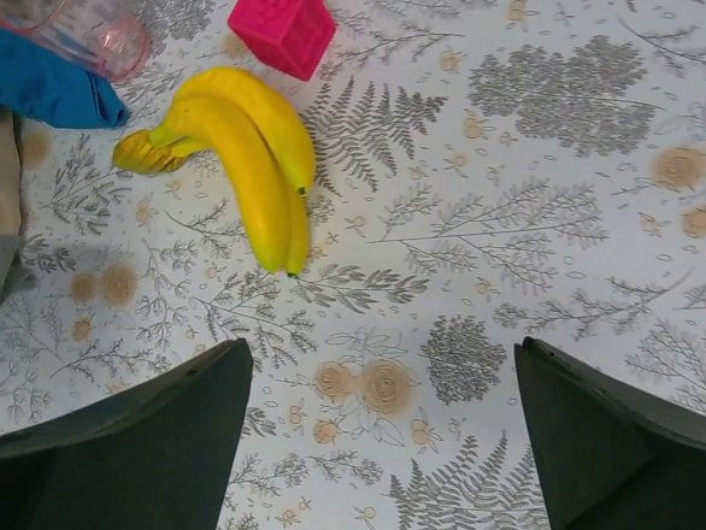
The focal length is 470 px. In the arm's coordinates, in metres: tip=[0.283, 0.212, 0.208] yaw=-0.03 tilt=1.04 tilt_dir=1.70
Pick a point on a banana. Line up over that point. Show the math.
Banana: at (207, 119)
Going straight down, the gripper lands at: (457, 356)
Error right in the image ≈ -0.162 m
Error up in the image ≈ 0.163 m
Image right, in the arm's axes = (cos(yaw), sin(yaw)) = (cos(-0.03), sin(-0.03)) = (1.000, -0.030)
Image up, in the arm's axes = (-sin(yaw), cos(yaw)) = (0.030, 1.000)
Move = error right · image right + error up · image up = -0.162 · (1.000, -0.030) + 0.163 · (0.030, 1.000) = (-0.157, 0.168) m
Target = tip + move = (0.283, 0.212) + (-0.157, 0.168) = (0.126, 0.380) m
Length of the move = √((-0.157)² + 0.168²) = 0.230 m
Already lined up (within 0.02 m)? 0.230 ≥ 0.02, so no
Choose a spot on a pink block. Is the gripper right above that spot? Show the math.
Pink block: at (287, 33)
Going straight down, the gripper lands at: (457, 356)
Error right in the image ≈ -0.113 m
Error up in the image ≈ 0.235 m
Image right, in the arm's axes = (cos(yaw), sin(yaw)) = (cos(-0.03), sin(-0.03)) = (1.000, -0.030)
Image up, in the arm's axes = (-sin(yaw), cos(yaw)) = (0.030, 1.000)
Move = error right · image right + error up · image up = -0.113 · (1.000, -0.030) + 0.235 · (0.030, 1.000) = (-0.106, 0.238) m
Target = tip + move = (0.283, 0.212) + (-0.106, 0.238) = (0.177, 0.450) m
Length of the move = √((-0.106)² + 0.238²) = 0.261 m
Lined up (within 0.02 m)? 0.261 ≥ 0.02, so no
